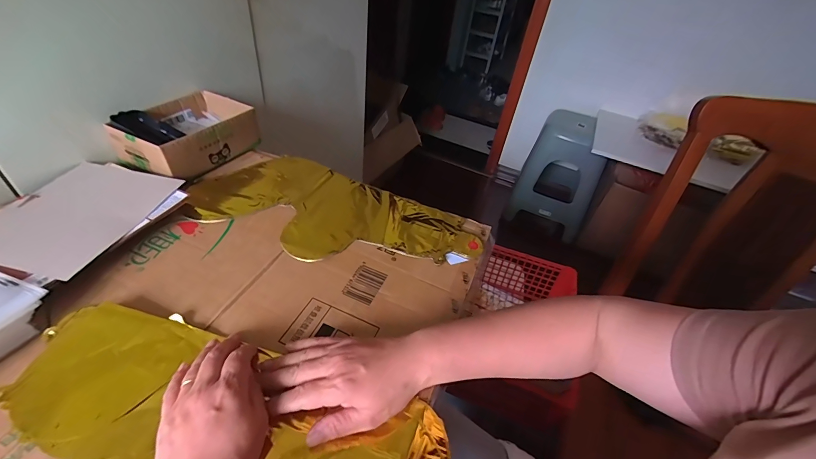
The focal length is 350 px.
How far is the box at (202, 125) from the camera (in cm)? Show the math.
Opposite edges: (119, 159), (255, 111)
Actual size ≈ 24.2 cm
Size in pixels = √((255 - 119)² + (159 - 111)²) = 144 px
Depth = focal length · actual size / size in pixels = 350 · 24.2 / 144 = 58.8 cm
